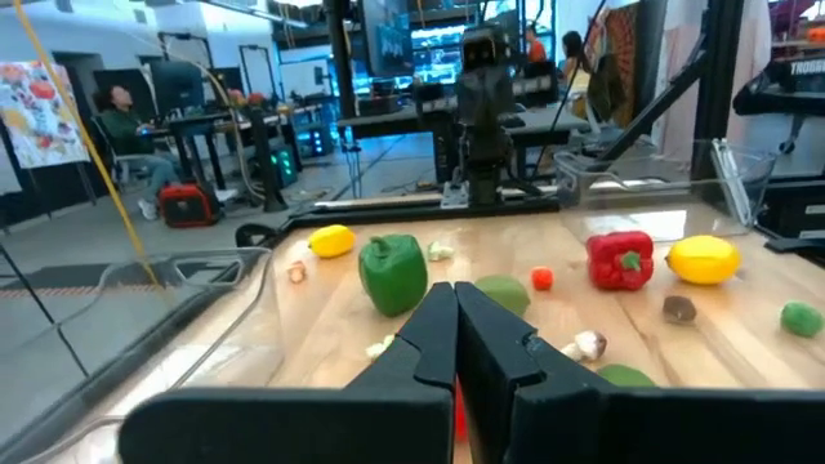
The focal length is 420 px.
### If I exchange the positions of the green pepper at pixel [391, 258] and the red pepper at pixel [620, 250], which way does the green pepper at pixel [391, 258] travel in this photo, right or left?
right

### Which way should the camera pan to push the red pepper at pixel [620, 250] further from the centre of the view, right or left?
left

